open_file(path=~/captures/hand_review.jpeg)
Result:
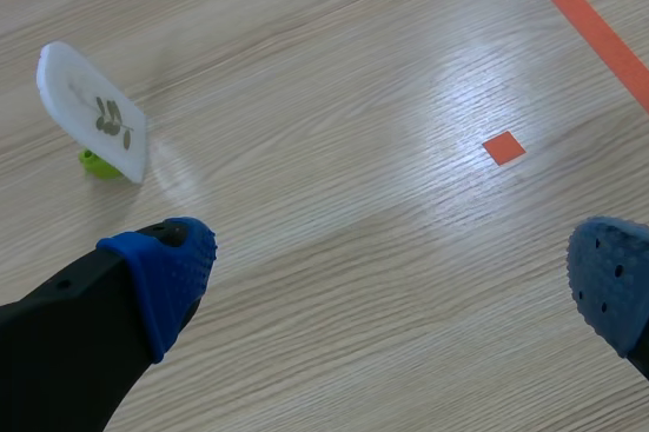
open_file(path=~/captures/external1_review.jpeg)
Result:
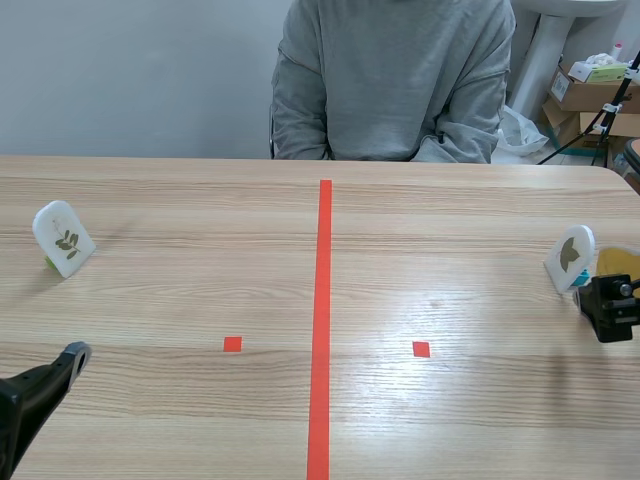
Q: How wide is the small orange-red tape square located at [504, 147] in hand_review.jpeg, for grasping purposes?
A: About 20 millimetres
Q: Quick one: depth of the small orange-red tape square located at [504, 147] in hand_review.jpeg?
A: About 305 millimetres
